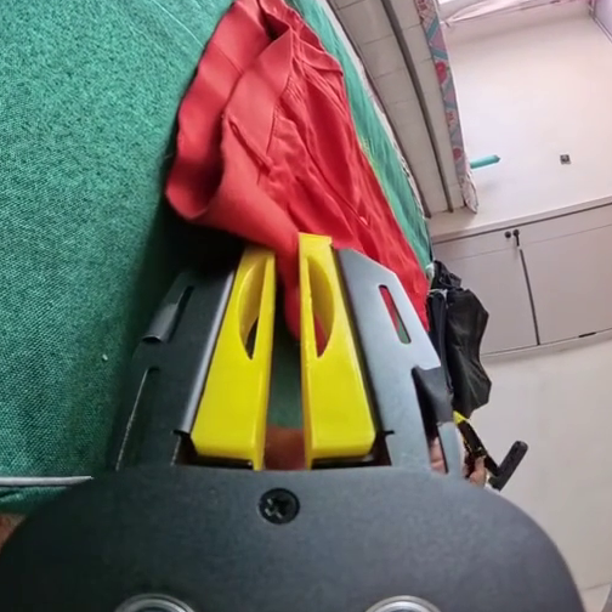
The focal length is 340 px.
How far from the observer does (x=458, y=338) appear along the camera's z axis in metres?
1.31

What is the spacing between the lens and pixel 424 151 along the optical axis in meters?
2.62

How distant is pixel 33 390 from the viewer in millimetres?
128

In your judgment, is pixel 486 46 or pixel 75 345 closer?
pixel 75 345

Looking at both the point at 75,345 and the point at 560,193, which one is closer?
the point at 75,345

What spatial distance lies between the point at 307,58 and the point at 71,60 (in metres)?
0.44

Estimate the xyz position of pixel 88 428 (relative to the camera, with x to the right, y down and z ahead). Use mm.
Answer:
(-109, 67, 151)

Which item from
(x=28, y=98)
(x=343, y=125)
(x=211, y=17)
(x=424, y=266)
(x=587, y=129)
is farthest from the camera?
(x=587, y=129)

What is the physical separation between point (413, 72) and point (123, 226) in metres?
2.30

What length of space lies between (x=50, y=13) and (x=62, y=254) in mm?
161

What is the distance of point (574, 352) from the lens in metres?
2.88

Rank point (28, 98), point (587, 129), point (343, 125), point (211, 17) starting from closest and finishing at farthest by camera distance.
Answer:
point (28, 98), point (211, 17), point (343, 125), point (587, 129)

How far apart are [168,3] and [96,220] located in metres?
0.24

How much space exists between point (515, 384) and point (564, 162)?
2.49 m

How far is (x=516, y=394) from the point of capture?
10.289 ft

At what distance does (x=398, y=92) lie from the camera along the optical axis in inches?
78.30

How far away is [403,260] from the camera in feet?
3.20

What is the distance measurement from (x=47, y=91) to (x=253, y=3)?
362 mm

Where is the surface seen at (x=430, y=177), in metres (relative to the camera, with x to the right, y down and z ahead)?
(1.214, -1.192, 3.026)

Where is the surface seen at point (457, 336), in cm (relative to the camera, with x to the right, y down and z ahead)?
(59.9, 13.6, 130.6)

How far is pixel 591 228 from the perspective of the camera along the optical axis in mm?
2859

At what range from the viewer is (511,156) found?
3331 millimetres

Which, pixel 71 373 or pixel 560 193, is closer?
pixel 71 373
